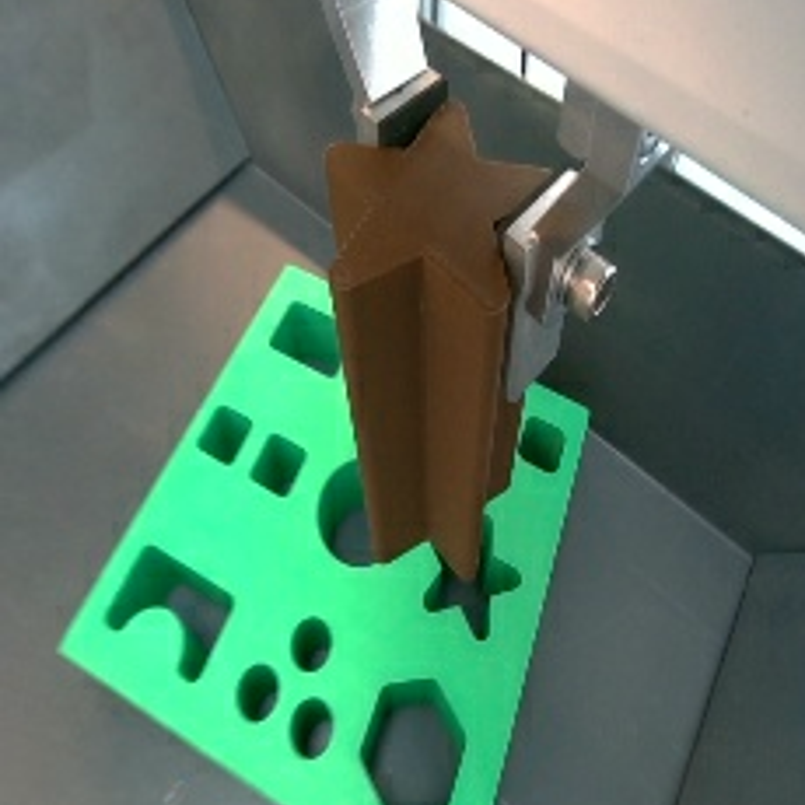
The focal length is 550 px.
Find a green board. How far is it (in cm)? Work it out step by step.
Pixel: (239, 607)
Edges: (174, 458), (526, 667)
Size in the image = √((526 - 174)² + (667 - 458)²) = 409 px
True size ≈ 22.7 cm
Depth = focal length · true size / size in the image = 550 · 22.7 / 409 = 30.5 cm
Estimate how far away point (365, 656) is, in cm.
29.1
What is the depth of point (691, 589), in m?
0.37
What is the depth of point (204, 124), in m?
0.49
